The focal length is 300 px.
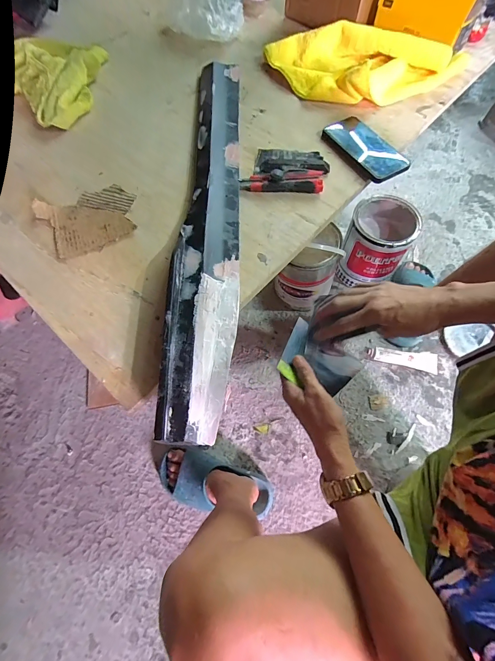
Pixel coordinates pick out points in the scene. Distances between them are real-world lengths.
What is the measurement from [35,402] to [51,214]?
55.8 cm

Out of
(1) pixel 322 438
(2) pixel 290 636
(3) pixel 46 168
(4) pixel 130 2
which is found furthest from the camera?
(4) pixel 130 2

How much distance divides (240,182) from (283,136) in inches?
5.99

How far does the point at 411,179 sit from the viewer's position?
41.40 inches

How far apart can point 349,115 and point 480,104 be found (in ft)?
3.61

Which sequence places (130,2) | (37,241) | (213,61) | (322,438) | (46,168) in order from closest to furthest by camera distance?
(322,438) < (37,241) < (46,168) < (213,61) < (130,2)

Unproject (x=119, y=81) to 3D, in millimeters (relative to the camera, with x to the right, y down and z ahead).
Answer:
(-284, -552, 666)

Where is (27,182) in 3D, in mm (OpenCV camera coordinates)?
(-401, -270, 547)

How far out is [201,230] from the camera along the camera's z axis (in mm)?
458

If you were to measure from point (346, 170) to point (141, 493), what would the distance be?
2.675 ft

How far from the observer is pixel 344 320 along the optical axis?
1.286ft

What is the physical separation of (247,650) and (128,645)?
0.59m

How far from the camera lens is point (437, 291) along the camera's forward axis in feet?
1.22

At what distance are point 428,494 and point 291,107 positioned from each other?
73.4 centimetres

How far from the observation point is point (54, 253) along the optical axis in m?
0.47

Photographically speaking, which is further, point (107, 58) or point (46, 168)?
point (107, 58)

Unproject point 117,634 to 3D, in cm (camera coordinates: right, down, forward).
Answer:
(-26.4, 61.5, 60.8)

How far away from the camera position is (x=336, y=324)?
39.9 cm

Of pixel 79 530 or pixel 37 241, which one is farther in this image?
pixel 79 530

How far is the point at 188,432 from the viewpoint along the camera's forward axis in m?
0.33

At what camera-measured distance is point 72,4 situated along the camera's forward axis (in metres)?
0.80

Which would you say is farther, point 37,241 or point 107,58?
point 107,58

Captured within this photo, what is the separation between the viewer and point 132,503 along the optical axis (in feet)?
2.31
